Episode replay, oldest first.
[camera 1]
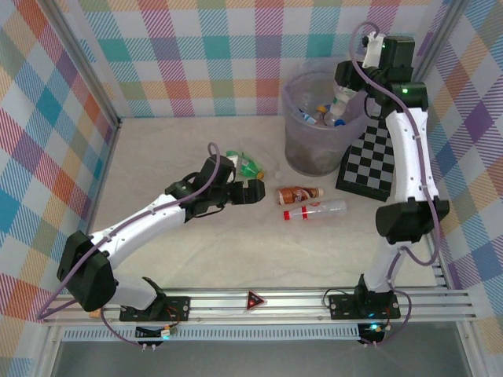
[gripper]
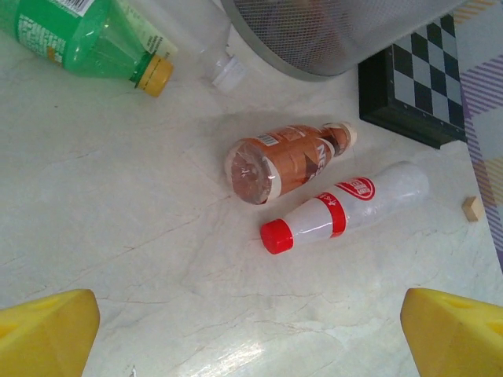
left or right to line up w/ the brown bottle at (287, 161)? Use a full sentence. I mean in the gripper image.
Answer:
With respect to the fingers, the brown bottle at (287, 161) is located on the right.
